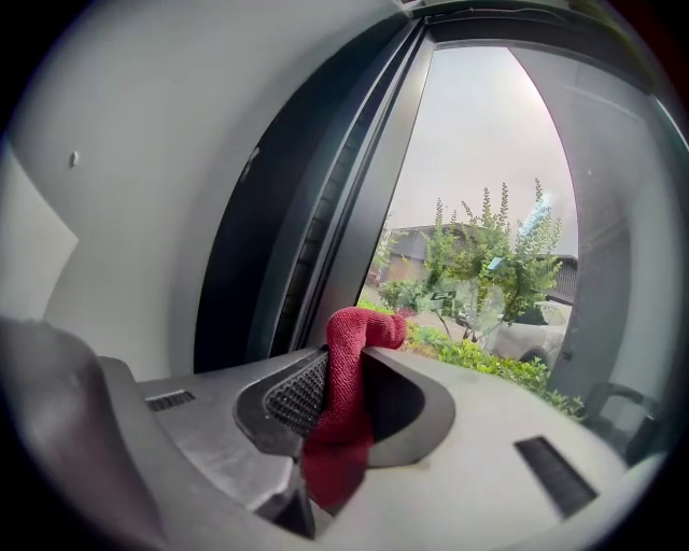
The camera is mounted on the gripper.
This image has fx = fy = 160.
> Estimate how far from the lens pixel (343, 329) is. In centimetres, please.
9.9 cm.
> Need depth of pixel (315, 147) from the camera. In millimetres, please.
101 mm.
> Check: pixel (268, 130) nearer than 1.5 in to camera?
No.
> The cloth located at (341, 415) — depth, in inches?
2.9 in.
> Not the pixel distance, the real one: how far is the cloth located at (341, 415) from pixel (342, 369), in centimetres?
2.8 cm.
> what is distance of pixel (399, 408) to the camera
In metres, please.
0.061 m.
